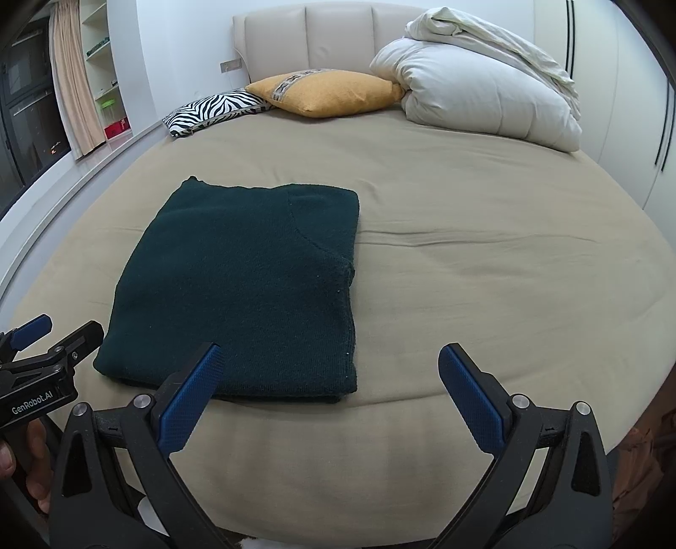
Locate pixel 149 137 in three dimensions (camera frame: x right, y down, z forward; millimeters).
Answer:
(-1101, -816, 1120)

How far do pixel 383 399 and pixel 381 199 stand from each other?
251mm

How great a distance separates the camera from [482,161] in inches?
17.17

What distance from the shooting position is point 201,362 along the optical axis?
0.09 m

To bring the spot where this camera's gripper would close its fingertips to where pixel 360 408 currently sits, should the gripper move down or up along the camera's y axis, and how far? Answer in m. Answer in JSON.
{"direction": "down", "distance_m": 0.057}

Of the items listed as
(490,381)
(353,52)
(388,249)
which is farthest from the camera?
(353,52)

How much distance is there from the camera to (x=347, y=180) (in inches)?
14.57

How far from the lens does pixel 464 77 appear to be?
469 mm

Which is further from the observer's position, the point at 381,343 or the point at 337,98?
the point at 337,98

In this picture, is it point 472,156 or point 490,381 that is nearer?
point 490,381

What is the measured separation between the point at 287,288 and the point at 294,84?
26.10 inches

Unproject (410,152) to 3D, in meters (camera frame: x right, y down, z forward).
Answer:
(0.147, -0.230, 0.443)

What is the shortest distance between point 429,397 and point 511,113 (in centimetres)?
74.6

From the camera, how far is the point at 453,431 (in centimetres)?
14.2

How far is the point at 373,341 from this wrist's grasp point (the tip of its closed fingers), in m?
0.08

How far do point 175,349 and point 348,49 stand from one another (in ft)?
5.34

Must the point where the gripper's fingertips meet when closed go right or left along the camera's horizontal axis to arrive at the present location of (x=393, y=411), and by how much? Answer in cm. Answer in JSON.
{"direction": "right", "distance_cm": 4.1}

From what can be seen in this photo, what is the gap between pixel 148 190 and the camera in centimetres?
41.5

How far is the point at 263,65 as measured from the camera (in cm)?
122.1

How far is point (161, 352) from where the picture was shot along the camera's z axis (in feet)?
0.52

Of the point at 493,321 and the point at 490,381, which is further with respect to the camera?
the point at 493,321

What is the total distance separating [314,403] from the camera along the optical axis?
165 mm

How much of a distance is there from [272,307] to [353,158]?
1.111ft

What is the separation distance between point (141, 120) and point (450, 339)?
2.06 meters

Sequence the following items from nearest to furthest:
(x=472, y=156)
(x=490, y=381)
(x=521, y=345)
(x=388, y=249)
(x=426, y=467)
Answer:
(x=490, y=381) < (x=426, y=467) < (x=521, y=345) < (x=388, y=249) < (x=472, y=156)

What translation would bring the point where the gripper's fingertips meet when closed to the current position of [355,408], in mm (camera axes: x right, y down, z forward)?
(15, 57, 35)

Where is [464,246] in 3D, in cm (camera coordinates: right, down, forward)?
(14.8, -3.0, 26.7)
